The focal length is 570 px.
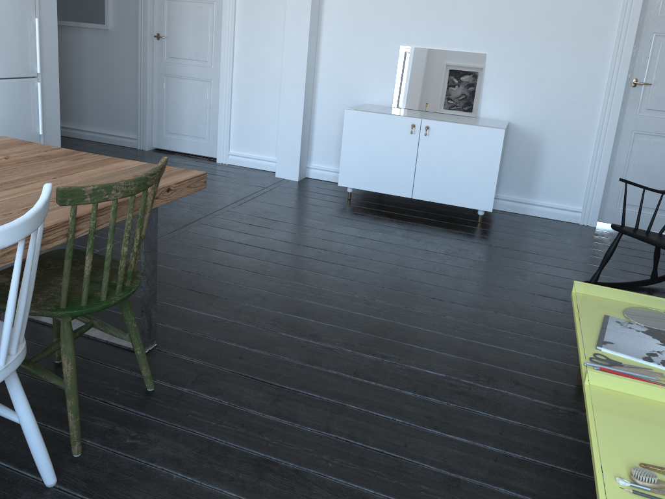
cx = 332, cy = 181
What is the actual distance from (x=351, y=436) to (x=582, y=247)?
270 cm

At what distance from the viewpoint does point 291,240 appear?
11.8ft

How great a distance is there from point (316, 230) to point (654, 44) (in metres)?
2.81

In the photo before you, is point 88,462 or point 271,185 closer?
point 88,462

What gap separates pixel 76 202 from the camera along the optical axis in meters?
1.47

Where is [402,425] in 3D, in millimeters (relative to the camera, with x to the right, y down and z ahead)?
(239, 828, 1936)

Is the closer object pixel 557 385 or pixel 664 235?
pixel 557 385

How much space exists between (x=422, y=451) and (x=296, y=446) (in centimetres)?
40

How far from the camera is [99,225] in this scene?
164 cm

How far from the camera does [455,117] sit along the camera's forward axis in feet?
23.8

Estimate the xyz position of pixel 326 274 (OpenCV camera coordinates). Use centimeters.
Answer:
(-3, 51, 312)

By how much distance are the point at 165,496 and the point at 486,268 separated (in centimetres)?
233

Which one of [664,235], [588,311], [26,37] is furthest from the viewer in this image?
[588,311]

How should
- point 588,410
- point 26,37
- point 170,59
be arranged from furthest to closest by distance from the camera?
point 170,59
point 26,37
point 588,410

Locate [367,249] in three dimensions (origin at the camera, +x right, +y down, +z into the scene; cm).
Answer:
(22, 42, 354)

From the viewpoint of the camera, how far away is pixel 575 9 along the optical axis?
424 cm

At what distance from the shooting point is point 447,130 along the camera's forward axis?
4.18m

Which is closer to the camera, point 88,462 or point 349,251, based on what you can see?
point 88,462

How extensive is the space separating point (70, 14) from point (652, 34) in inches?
207

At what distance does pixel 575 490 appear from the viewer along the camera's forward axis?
5.61ft

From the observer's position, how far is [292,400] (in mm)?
2020

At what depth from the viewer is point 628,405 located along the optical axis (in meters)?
8.75

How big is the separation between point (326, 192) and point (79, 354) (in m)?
2.83
